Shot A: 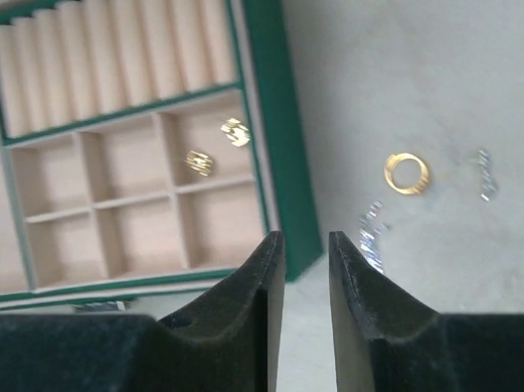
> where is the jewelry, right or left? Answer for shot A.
right
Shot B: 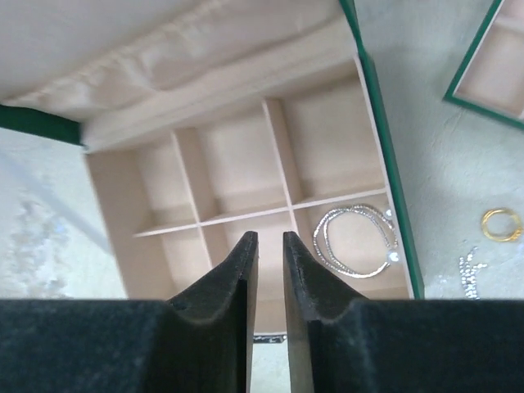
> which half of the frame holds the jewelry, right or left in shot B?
right
